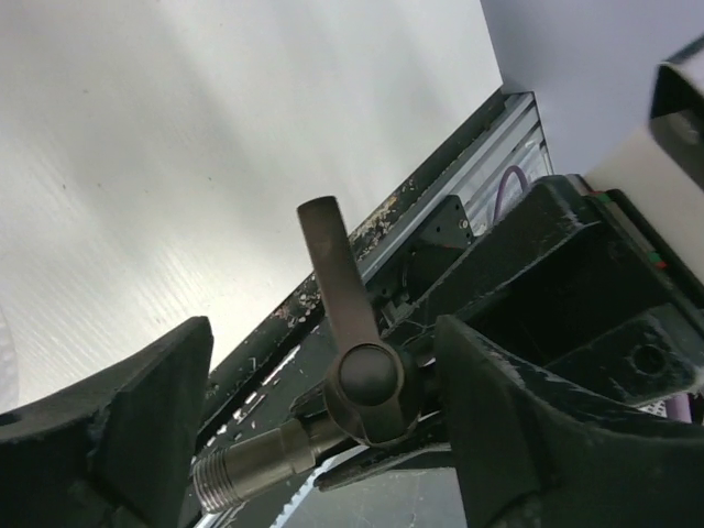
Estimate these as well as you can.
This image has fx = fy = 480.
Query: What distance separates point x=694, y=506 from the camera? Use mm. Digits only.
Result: 51
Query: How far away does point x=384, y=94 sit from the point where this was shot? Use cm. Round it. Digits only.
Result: 46
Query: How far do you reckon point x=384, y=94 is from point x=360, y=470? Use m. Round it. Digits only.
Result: 0.38
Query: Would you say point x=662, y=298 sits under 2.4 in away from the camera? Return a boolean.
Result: false
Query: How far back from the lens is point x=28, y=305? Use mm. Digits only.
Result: 279
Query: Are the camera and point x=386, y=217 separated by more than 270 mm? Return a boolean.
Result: true
